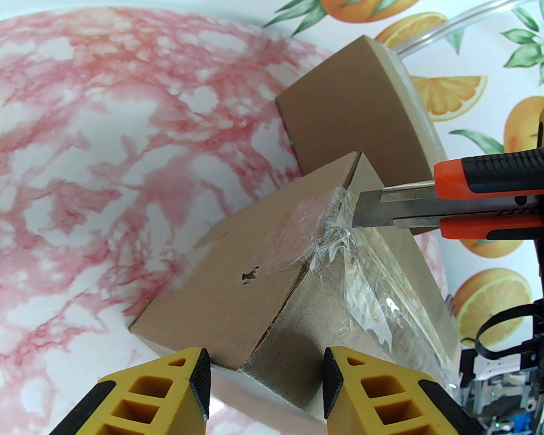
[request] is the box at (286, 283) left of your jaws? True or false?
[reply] false
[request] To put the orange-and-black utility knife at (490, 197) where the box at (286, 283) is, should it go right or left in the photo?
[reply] left
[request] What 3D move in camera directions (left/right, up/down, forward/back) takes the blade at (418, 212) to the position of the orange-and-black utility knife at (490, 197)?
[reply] 1.4 cm to the right, 0.4 cm up, 2.6 cm back
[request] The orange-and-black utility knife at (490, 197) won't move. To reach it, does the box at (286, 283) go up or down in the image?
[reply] up
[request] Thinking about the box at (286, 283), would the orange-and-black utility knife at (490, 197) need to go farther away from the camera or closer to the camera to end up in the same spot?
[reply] farther
